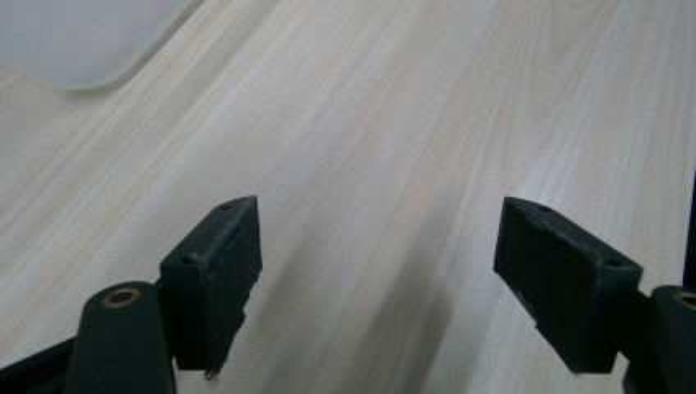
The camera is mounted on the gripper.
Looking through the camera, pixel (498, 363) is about 4.7 inches away.
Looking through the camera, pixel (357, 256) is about 5.0 inches away.
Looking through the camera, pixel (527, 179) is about 5.7 inches away.
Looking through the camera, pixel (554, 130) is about 6.1 inches away.
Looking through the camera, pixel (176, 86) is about 5.8 inches away.
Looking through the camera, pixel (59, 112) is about 5.5 inches away.
